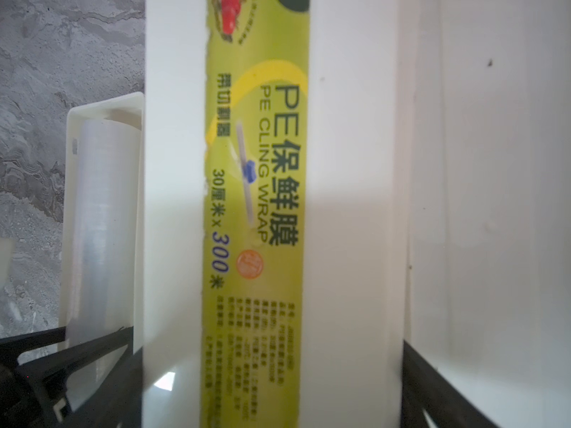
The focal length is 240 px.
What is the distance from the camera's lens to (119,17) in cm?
28.5

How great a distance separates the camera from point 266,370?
0.068 m

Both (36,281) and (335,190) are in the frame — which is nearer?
(335,190)

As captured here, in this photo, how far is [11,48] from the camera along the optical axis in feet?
1.128

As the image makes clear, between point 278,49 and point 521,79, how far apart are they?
0.205 meters

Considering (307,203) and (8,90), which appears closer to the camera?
(307,203)

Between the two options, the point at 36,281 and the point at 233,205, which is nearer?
the point at 233,205

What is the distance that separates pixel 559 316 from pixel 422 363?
16.1 centimetres

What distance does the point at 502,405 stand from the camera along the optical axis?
169 mm

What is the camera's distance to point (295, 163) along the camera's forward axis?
0.214 ft

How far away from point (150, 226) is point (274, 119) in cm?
4.7

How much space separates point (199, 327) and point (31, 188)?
0.413m

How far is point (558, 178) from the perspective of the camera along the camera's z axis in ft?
0.543

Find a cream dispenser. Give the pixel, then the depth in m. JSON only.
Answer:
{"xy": [355, 184], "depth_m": 0.065}

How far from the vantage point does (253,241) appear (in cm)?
6.7

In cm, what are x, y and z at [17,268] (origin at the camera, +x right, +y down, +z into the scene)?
(-37.0, 7.0, 31.5)

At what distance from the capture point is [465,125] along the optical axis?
182mm

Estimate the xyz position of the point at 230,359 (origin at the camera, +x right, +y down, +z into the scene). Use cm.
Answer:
(-1.6, 3.9, 6.9)
